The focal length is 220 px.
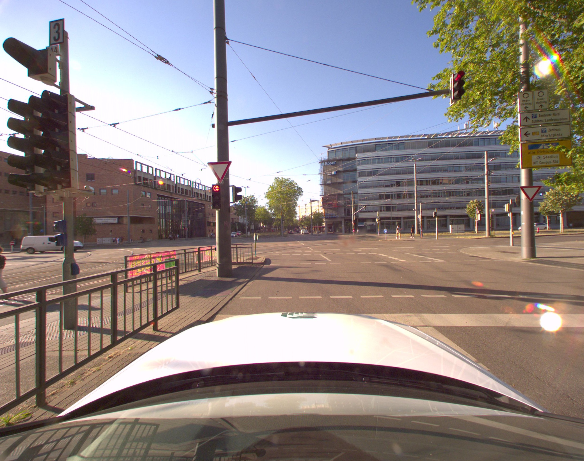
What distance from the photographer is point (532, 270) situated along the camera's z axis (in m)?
7.72

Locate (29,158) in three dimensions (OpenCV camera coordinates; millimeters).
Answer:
(-4124, -1087, 3384)

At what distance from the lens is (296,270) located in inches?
327

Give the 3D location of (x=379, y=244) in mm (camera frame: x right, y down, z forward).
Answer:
(7715, 1406, 20301)

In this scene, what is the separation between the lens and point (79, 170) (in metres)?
3.28

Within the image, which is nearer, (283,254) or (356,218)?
(283,254)

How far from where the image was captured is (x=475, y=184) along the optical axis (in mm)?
57186

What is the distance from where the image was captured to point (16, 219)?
171ft

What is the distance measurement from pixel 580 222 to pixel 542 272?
91.2 meters

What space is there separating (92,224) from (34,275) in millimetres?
50064

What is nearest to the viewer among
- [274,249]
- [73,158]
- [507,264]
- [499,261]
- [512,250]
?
[73,158]

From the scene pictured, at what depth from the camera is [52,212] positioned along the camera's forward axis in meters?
50.8

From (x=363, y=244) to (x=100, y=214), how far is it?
61.9 m

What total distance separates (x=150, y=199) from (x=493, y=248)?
6900 centimetres

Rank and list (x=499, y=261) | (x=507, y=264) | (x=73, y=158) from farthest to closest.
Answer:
1. (x=499, y=261)
2. (x=507, y=264)
3. (x=73, y=158)

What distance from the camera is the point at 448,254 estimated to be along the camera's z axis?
12.7 m

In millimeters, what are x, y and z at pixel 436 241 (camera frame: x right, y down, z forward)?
(13893, 1244, 21566)

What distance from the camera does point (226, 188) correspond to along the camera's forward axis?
760 cm

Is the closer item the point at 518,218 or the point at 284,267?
the point at 284,267

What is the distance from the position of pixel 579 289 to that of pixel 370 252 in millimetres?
9360

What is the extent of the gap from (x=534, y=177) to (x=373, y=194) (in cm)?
4138

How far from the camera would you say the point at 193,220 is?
71.8 meters

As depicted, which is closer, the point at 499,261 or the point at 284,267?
the point at 284,267
